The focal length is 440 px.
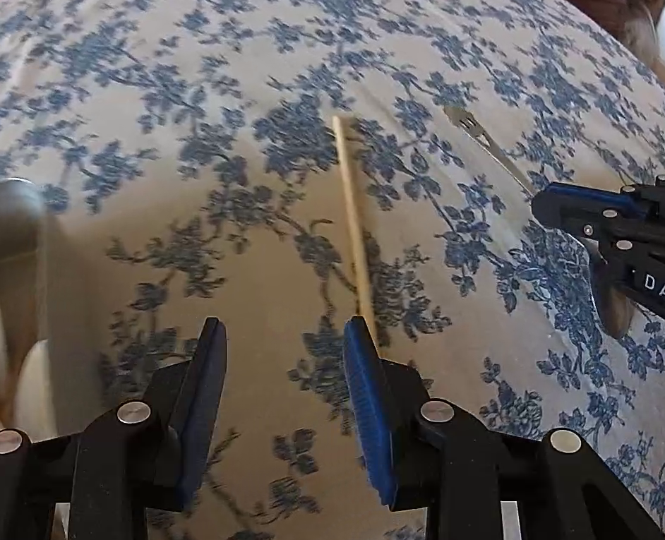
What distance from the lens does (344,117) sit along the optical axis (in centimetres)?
26.1

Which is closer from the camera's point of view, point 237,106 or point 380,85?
point 237,106

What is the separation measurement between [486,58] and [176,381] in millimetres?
342

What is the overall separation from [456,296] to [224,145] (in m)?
0.155

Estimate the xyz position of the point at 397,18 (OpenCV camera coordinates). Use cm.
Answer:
(6.3, -22.1, 33.8)

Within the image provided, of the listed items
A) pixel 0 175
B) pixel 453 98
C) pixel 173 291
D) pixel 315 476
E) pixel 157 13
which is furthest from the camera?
pixel 157 13

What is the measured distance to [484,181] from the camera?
0.795 feet

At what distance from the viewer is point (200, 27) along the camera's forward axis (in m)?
0.311

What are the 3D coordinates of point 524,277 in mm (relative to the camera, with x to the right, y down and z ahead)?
(101, 6, 212)

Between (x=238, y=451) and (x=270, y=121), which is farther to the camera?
(x=270, y=121)

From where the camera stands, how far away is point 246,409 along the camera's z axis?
0.170m

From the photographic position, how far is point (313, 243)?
0.212 metres

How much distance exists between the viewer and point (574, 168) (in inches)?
10.12

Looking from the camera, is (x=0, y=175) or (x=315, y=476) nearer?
(x=315, y=476)

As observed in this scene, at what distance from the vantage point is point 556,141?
0.885ft

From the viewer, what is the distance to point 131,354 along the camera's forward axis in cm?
17.5

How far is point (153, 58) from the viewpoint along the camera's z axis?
28.3cm

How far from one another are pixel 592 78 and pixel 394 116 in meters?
0.229

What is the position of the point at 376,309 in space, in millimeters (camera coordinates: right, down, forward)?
(20, 18, 197)

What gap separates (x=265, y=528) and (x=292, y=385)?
0.202ft

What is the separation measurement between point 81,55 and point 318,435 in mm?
341

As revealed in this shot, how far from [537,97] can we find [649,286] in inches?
8.62

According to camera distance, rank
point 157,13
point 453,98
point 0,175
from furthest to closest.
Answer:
point 157,13, point 453,98, point 0,175
